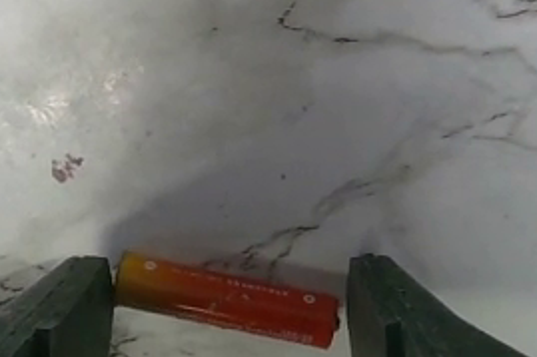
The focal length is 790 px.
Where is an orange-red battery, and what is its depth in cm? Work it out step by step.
Position in the image: (164, 288)
Edges: (221, 326), (232, 276)
Size in the image = sqrt((232 - 221)^2 + (326 - 276)^2) = 51 px
True size: about 1.0 cm
Distance from the camera = focal length * true size / size in the image = 790 * 1.0 / 51 = 15.5 cm
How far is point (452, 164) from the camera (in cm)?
13.8
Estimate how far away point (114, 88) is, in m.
0.14
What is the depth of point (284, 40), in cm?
13.0
